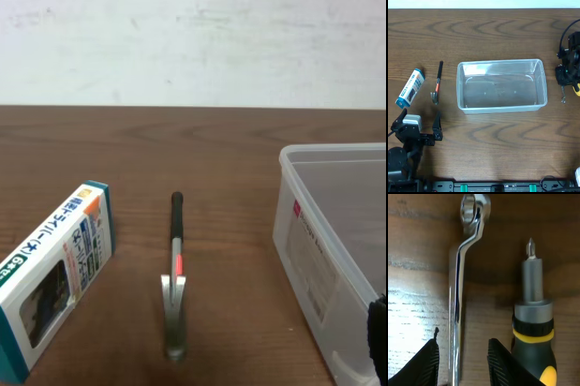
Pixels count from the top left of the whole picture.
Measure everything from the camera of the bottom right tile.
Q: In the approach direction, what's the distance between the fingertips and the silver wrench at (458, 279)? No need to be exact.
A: 3 centimetres from the fingertips.
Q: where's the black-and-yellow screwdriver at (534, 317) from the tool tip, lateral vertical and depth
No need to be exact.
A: 4 centimetres to the right, 1 centimetre up and 1 centimetre forward to get there.
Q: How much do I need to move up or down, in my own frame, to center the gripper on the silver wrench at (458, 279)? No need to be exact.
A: 3 centimetres up relative to the gripper axis.
